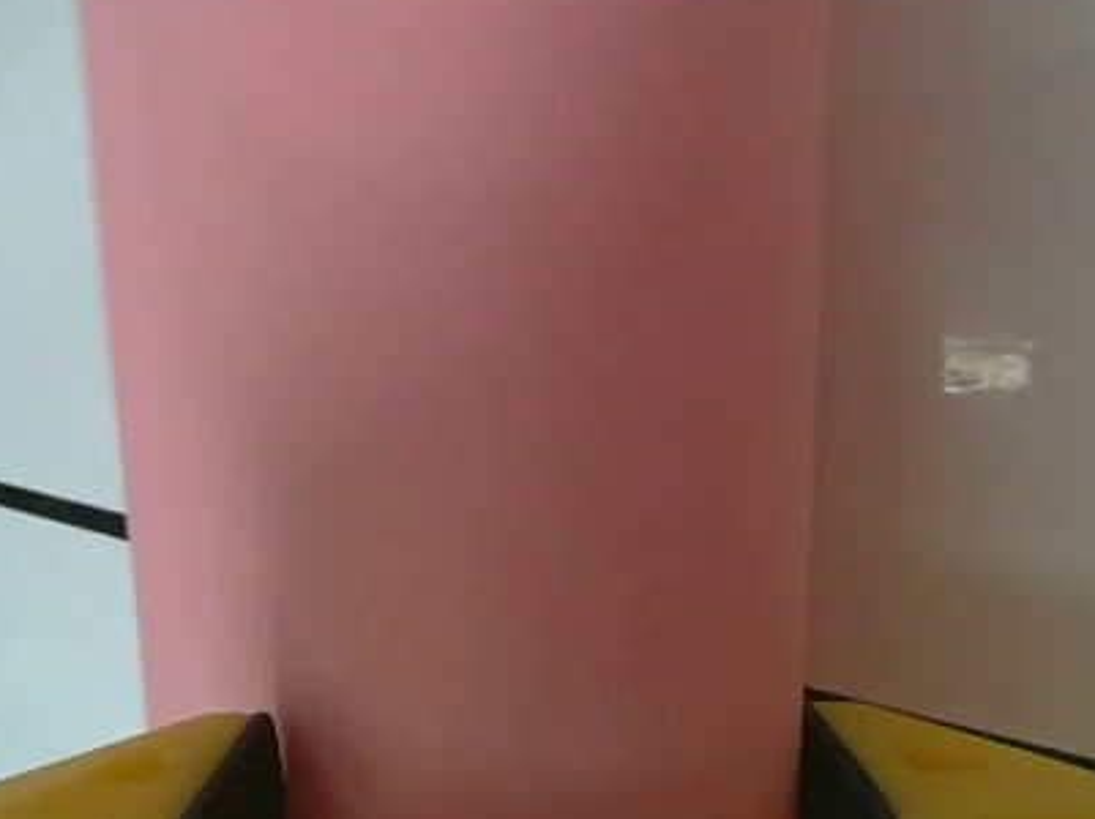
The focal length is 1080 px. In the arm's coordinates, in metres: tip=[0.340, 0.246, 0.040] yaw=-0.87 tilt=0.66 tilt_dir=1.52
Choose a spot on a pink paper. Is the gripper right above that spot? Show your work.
Pink paper: at (558, 102)
Going straight down, the gripper lands at: (530, 764)
Error right in the picture ~ 0.012 m
Error up in the picture ~ 0.053 m
Picture right, in the arm's axes = (cos(yaw), sin(yaw)) = (cos(-0.87), sin(-0.87)) = (0.645, -0.764)
Picture up, in the arm's axes = (-sin(yaw), cos(yaw)) = (0.764, 0.645)
Move = error right * picture right + error up * picture up = 0.012 * (0.645, -0.764) + 0.053 * (0.764, 0.645) = (0.048, 0.025) m
New position = tip + move = (0.340, 0.246) + (0.048, 0.025) = (0.388, 0.271) m
Distance to move = sqrt(0.048**2 + 0.025**2) = 0.054 m
Lined up (within 0.02 m)? 0.054 >= 0.02, so no
